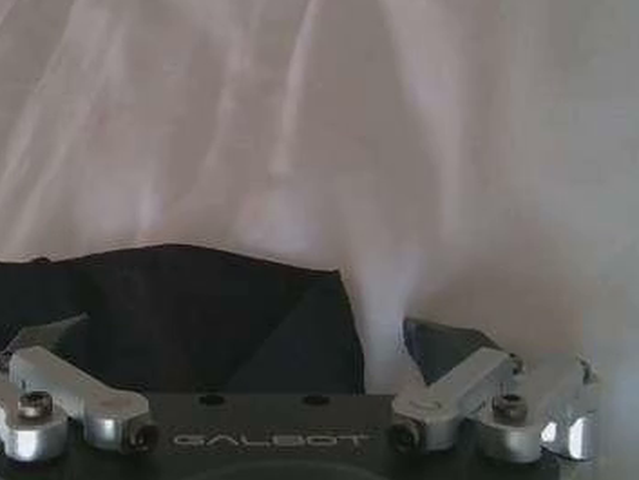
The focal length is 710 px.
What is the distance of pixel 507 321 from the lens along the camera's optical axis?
0.184 meters

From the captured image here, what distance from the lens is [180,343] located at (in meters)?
0.235

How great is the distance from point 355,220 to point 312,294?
0.031 meters

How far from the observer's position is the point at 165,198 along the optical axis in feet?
0.965

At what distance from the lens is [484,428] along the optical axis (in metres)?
0.128

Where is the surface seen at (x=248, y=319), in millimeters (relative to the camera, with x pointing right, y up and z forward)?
(-22, -25, 223)

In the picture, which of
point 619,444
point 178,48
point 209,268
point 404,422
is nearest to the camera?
point 404,422

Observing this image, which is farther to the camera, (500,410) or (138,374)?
(138,374)

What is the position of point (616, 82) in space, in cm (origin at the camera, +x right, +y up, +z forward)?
(7.9, 4.3, 19.9)

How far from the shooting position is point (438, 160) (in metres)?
0.224

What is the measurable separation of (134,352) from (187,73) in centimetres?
16.5

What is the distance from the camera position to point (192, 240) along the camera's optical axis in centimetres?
26.9

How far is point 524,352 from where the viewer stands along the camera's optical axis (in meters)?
0.178

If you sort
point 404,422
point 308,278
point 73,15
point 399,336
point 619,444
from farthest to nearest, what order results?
point 73,15
point 308,278
point 399,336
point 619,444
point 404,422

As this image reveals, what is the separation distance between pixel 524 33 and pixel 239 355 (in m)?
0.134

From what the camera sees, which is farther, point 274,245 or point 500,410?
point 274,245

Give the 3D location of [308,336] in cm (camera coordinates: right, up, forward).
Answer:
(-0.4, -2.7, 20.9)

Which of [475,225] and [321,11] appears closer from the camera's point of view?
[475,225]

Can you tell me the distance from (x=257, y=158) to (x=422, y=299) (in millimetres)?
103

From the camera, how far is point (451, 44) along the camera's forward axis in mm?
247

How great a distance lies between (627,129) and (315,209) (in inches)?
3.85

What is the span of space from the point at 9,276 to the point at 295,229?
138mm

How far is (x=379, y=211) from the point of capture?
0.750 feet
